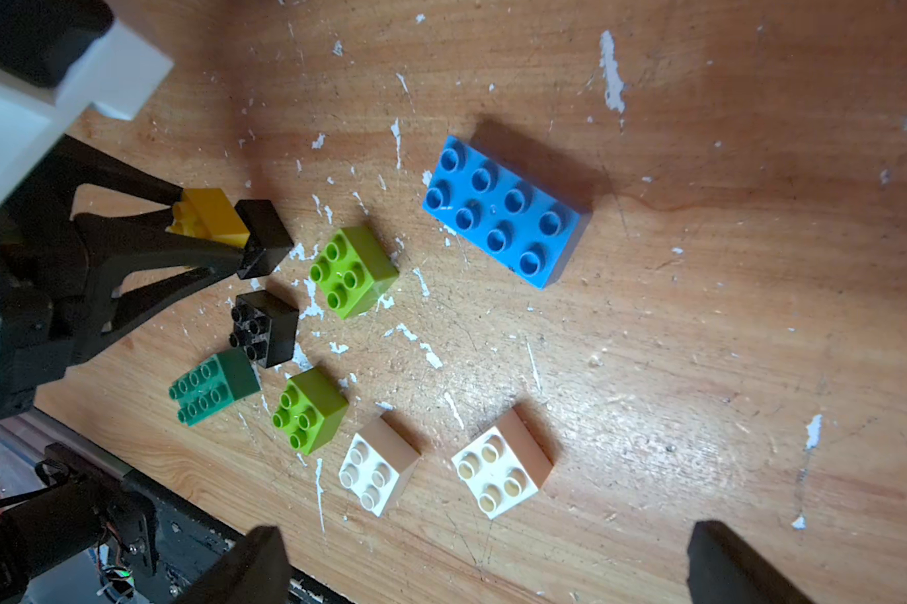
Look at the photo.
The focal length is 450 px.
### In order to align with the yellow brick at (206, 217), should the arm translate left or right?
Confirmed: left.

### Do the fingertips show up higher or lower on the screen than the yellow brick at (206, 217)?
The fingertips are lower in the image.

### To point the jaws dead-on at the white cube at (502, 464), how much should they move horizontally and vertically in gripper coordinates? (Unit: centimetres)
The gripper should go 0.6 centimetres right and 6.1 centimetres down.

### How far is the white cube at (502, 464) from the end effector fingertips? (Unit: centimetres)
10.2 centimetres, roughly.

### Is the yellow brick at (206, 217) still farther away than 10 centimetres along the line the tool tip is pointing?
yes

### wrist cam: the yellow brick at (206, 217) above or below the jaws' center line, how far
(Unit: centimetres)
The yellow brick at (206, 217) is 1.7 centimetres up.

